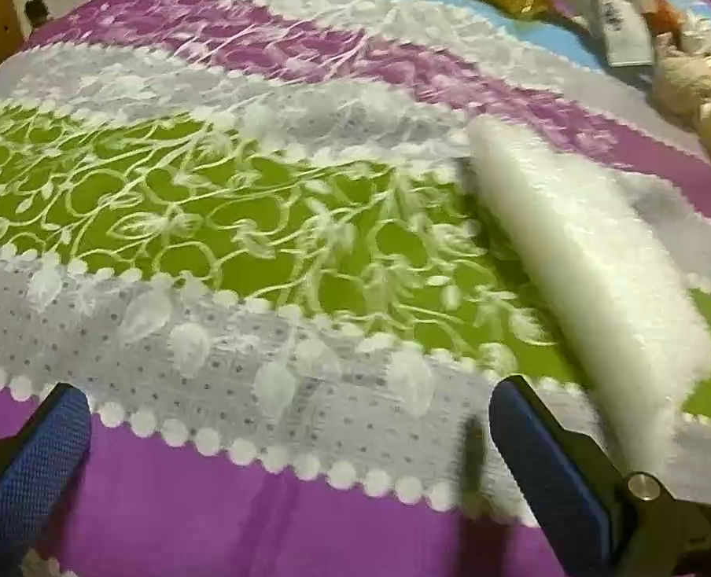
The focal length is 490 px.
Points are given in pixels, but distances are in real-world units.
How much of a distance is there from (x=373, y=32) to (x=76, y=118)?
15.6cm

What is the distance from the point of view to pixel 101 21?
195 mm

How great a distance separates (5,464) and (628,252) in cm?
17.3

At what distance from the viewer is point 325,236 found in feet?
0.479

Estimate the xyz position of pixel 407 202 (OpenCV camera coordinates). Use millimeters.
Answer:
(18, -29, 162)

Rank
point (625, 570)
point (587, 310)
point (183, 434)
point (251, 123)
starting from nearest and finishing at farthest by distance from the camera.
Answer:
point (625, 570) → point (183, 434) → point (587, 310) → point (251, 123)

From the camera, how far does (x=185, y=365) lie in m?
0.118

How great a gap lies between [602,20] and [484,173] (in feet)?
0.721

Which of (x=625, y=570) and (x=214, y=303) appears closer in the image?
(x=625, y=570)

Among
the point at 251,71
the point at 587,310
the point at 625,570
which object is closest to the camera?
the point at 625,570

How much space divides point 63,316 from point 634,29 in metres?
0.359

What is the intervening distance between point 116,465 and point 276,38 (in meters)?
0.197

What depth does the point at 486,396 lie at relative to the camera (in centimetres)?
13.4

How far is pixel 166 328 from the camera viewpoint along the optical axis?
0.120 meters

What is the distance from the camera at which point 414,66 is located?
0.215m

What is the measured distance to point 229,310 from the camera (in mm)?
127

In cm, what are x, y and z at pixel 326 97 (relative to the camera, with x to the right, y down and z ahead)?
(-1.1, -7.6, 18.2)

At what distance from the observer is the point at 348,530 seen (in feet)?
0.367

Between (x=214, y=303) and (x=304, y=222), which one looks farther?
(x=304, y=222)

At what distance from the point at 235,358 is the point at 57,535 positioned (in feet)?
0.230

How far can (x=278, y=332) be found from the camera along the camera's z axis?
0.127 meters

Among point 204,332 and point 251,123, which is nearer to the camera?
point 204,332

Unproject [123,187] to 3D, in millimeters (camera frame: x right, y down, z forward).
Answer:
(-73, -32, 138)
